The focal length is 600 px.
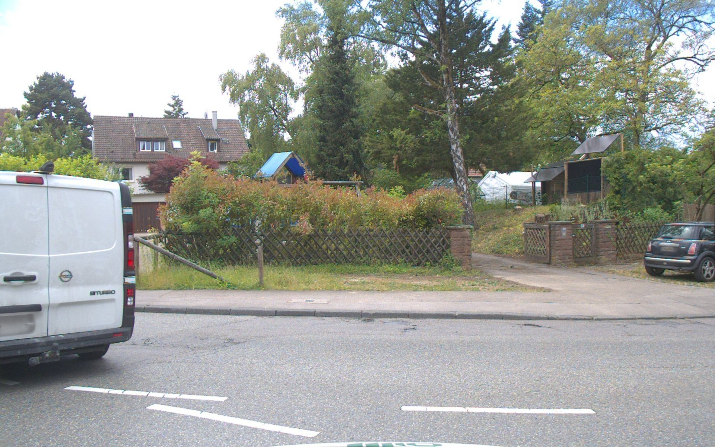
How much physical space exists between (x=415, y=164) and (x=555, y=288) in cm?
1188

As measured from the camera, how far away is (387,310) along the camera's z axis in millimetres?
10250

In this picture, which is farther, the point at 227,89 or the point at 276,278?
the point at 227,89

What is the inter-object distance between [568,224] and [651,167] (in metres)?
4.76

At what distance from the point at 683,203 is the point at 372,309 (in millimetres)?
14591

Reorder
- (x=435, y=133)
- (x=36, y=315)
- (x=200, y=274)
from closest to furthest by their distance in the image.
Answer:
(x=36, y=315) < (x=200, y=274) < (x=435, y=133)

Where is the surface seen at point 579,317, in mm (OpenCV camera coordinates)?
(3650, 1567, 10168)

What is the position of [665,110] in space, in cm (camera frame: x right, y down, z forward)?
(1337, -463, 2661)

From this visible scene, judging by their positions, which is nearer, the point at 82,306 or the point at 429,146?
the point at 82,306

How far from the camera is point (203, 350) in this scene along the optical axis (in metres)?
7.45

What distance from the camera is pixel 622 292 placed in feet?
40.5

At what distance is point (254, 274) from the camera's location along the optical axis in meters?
13.0

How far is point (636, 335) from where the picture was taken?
8566 mm

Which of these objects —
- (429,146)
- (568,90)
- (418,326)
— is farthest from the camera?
(568,90)

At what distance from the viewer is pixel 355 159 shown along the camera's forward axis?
38.6 metres

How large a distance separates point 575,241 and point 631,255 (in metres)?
2.15

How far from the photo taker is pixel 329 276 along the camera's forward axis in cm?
1390

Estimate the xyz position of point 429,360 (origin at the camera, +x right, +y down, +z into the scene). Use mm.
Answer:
(738, 1499, 6719)

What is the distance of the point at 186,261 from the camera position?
12624 mm

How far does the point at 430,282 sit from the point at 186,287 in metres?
5.44

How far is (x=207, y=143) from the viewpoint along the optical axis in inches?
2375

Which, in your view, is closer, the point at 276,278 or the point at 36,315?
the point at 36,315

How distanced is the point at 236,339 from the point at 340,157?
1198 inches
